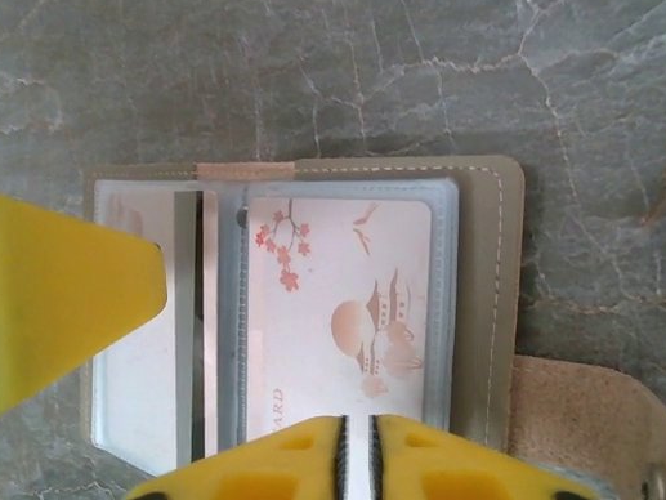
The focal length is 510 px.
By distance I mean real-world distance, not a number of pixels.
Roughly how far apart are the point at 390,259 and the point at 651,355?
53mm

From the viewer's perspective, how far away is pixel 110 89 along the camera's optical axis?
19.1 cm

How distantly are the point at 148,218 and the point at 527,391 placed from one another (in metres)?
0.121

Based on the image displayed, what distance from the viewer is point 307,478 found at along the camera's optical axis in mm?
67

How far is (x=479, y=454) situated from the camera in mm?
73

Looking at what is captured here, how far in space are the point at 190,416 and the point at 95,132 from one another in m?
0.117

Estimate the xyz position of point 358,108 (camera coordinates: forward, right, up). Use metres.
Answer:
(0.127, 0.007, 0.036)

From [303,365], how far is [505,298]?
0.050 m

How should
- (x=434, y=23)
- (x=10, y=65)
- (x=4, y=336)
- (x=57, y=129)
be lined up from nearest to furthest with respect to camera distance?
1. (x=4, y=336)
2. (x=434, y=23)
3. (x=57, y=129)
4. (x=10, y=65)

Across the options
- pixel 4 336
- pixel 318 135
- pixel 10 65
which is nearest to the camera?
pixel 4 336

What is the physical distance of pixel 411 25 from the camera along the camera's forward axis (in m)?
0.118

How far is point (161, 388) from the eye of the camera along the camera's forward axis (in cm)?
15.4

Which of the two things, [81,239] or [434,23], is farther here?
[434,23]

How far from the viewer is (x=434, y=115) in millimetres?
115

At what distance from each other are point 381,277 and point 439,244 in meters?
0.015

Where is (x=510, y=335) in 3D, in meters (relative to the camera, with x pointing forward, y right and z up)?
(0.101, 0.036, -0.017)

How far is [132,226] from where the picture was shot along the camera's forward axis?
165mm

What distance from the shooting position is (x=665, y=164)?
89 millimetres

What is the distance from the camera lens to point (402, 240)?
104 millimetres

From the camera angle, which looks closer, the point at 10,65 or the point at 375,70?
the point at 375,70

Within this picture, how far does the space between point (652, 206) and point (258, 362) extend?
9.7 cm

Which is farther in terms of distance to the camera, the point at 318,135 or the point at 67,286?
the point at 318,135

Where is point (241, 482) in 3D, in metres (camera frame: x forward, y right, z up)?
(0.071, -0.013, -0.032)
